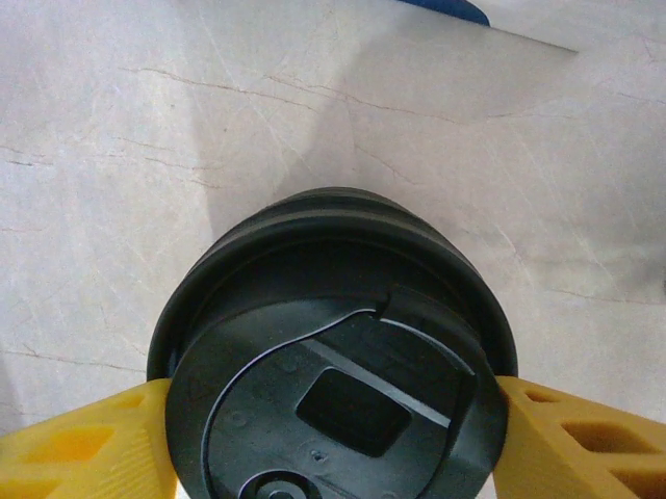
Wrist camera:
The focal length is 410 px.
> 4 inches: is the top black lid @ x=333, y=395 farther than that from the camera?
No
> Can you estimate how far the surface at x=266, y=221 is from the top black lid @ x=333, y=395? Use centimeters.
4.0 centimeters
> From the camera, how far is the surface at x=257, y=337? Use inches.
3.0 inches
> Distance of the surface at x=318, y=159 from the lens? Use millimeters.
154 millimeters
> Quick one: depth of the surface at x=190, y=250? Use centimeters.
16.2 centimeters
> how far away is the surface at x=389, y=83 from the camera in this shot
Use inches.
5.8 inches
